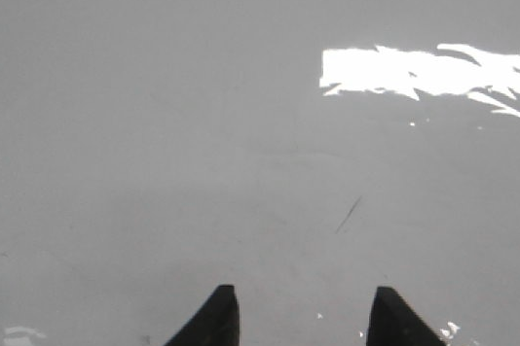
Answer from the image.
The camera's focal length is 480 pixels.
To drag the short thin dark stroke at <347, 215> toward the centre of the photo, which way should it be pulled, left or right?
Left.
Looking at this photo directly, which side of the picture is the short thin dark stroke at <347, 215> on, right or left?
Right.
